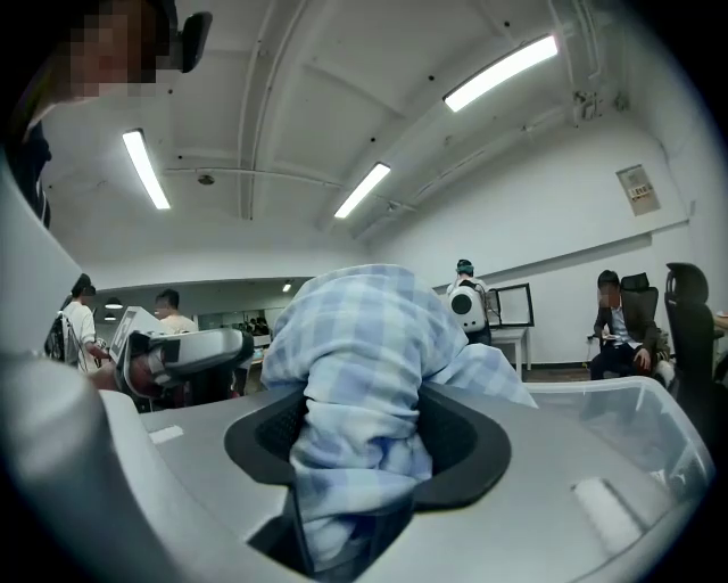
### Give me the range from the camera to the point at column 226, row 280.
2.63 m

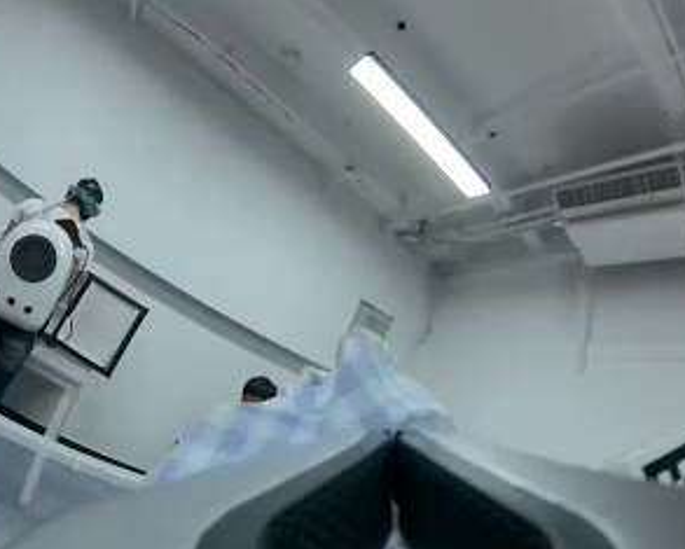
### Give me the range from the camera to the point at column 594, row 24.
1.42 m

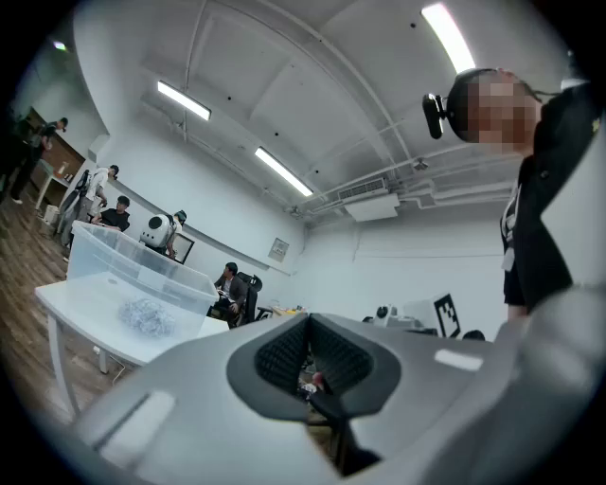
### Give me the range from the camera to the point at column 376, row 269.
2.33 m

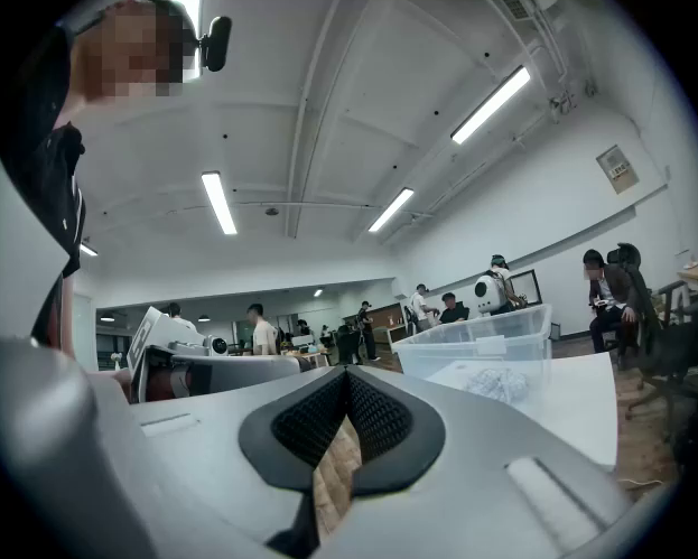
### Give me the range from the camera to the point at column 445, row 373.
0.54 m

